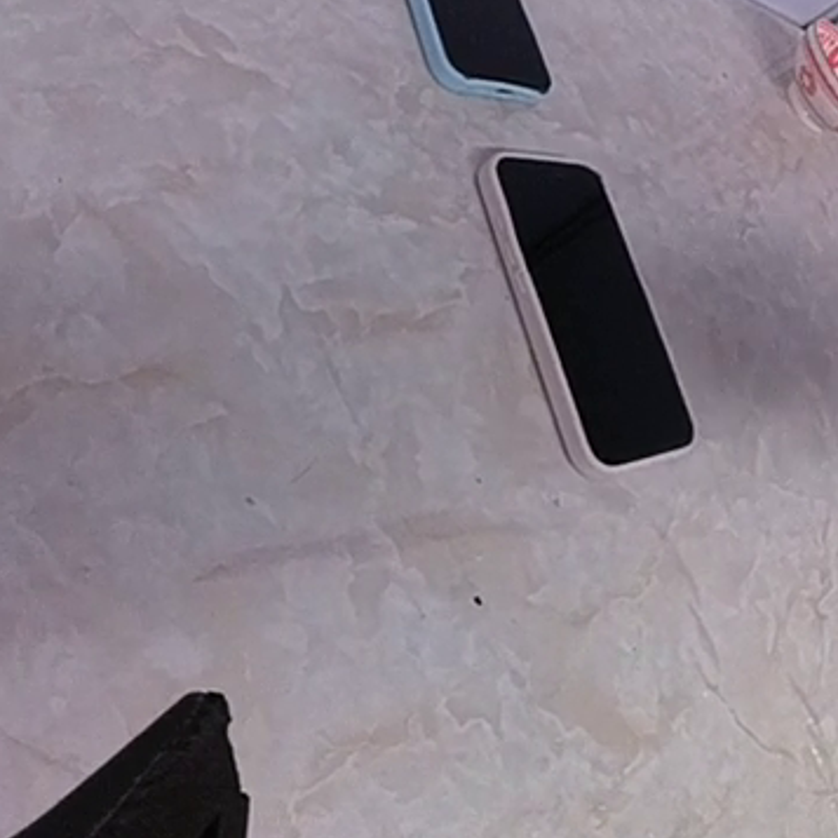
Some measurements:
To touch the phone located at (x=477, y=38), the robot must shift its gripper 0.033 metres to the left, 0.043 metres up and 0.356 metres forward.
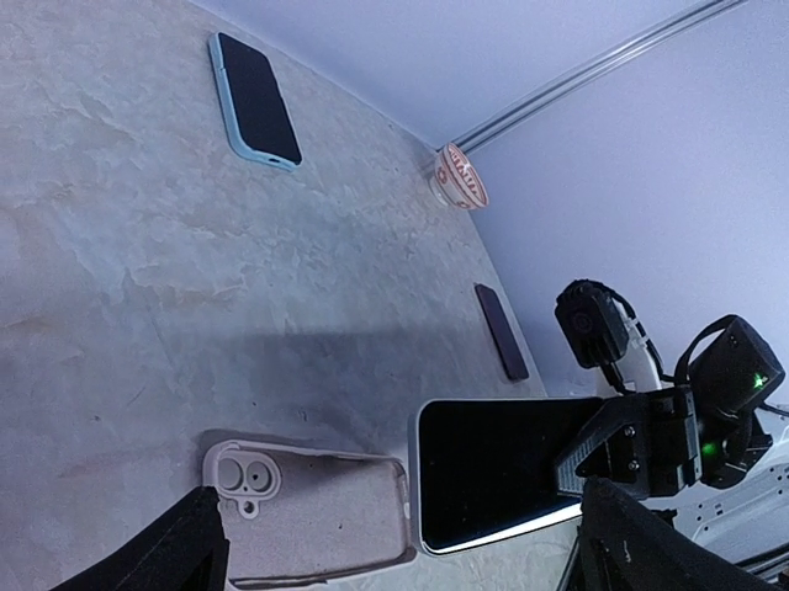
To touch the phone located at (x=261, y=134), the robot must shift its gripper 0.106 metres to the left, 0.062 metres up and 0.282 metres forward.
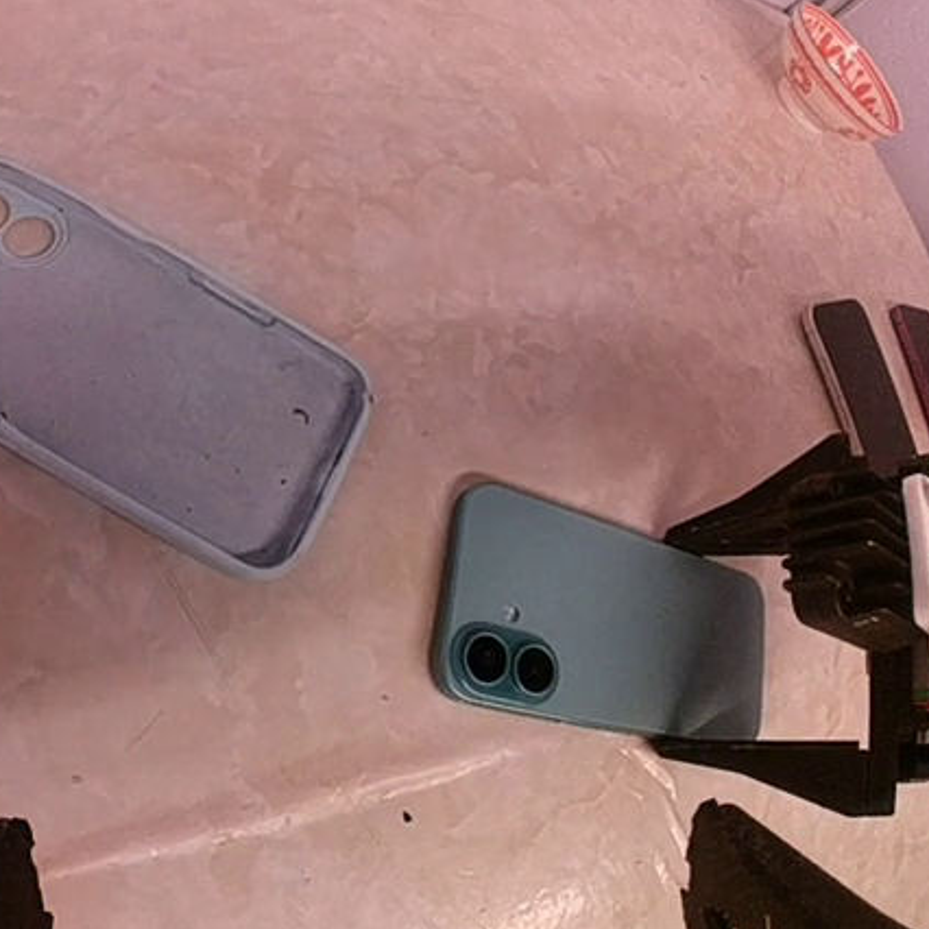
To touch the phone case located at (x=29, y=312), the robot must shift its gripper 0.095 metres to the left, 0.040 metres up and 0.146 metres forward.
